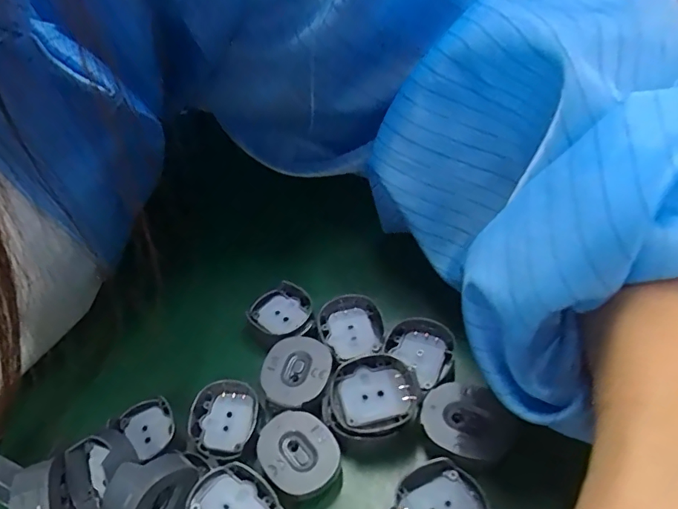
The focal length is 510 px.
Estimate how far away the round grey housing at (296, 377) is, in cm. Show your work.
Endpoints: (297, 335), (297, 409)
True span ~ 2.7 cm
Span in pixels = 409 - 335 = 74 px
Distance = focal length * true span / span in pixels = 510 * 2.7 / 74 = 18.6 cm
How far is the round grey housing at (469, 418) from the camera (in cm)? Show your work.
Endpoints: (420, 422), (518, 423)
True span ~ 3.2 cm
Span in pixels = sqrt((518 - 420)**2 + (423 - 422)**2) = 98 px
Distance = focal length * true span / span in pixels = 510 * 3.2 / 98 = 16.7 cm
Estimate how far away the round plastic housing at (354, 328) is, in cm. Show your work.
Endpoints: (342, 295), (359, 357)
True span ~ 2.5 cm
Span in pixels = sqrt((359 - 342)**2 + (357 - 295)**2) = 64 px
Distance = focal length * true span / span in pixels = 510 * 2.5 / 64 = 19.9 cm
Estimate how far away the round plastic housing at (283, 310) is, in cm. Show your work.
Endpoints: (246, 313), (312, 313)
True span ~ 2.7 cm
Span in pixels = 312 - 246 = 66 px
Distance = focal length * true span / span in pixels = 510 * 2.7 / 66 = 20.9 cm
